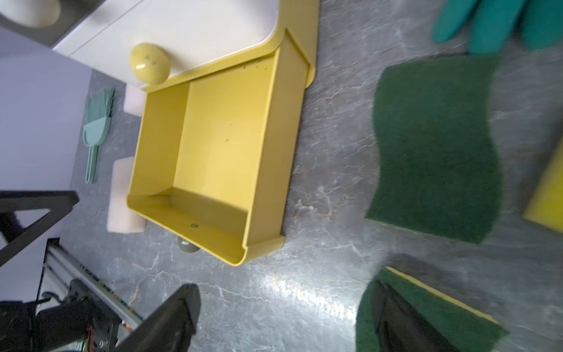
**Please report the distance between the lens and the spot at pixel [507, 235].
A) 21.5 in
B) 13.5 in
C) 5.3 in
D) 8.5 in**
C)

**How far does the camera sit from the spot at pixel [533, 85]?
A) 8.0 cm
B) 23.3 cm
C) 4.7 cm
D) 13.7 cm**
D)

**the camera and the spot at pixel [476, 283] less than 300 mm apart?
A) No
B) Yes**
B)

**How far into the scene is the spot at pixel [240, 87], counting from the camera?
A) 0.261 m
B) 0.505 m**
A)

